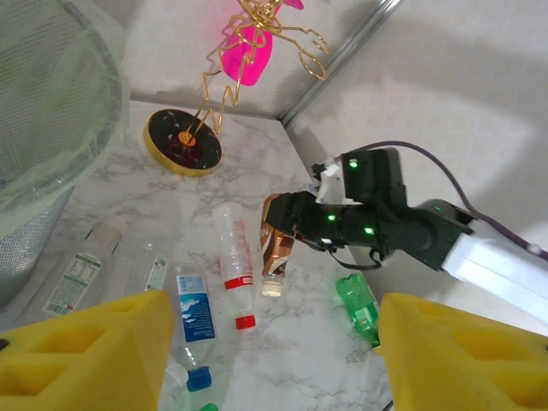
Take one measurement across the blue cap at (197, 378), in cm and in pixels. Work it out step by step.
Physical span ≈ 2.9 cm
Edges: (187, 382), (210, 375)
Span in the image = √((210 - 187)² + (382 - 375)²) = 24 px
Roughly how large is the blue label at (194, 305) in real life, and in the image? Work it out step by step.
Physical span ≈ 8.5 cm
Edges: (190, 275), (200, 339)
Span in the image = √((200 - 190)² + (339 - 275)²) = 65 px
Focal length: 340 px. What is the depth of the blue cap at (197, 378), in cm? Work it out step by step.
Distance from the camera = focal length · physical span / span in the image = 340 · 2.9 / 24 = 41.1 cm
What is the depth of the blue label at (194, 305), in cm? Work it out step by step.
Distance from the camera = focal length · physical span / span in the image = 340 · 8.5 / 65 = 44.5 cm
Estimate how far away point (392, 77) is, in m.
0.767
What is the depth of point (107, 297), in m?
0.405
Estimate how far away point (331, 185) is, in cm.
51.4
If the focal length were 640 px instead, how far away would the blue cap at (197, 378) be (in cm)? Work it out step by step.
Distance from the camera = focal length · physical span / span in the image = 640 · 2.9 / 24 = 77.3 cm
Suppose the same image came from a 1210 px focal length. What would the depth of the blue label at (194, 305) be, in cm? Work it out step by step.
Distance from the camera = focal length · physical span / span in the image = 1210 · 8.5 / 65 = 158.2 cm
